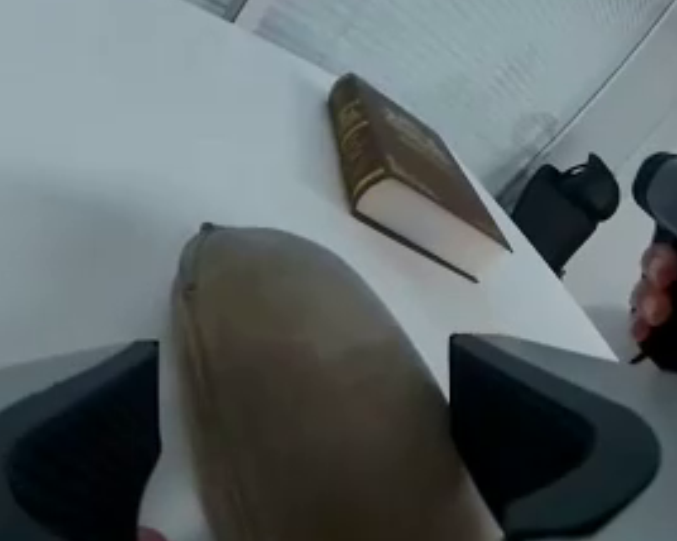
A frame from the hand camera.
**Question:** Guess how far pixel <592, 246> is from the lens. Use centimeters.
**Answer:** approximately 271.9 cm

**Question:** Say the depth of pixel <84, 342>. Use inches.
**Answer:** approximately 4.7 in

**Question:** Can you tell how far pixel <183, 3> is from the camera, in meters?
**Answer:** approximately 0.340 m

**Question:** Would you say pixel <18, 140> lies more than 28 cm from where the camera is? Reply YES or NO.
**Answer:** NO

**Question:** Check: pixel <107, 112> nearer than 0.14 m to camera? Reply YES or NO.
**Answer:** NO

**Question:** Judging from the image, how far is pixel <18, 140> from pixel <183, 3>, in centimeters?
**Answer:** approximately 32.0 cm

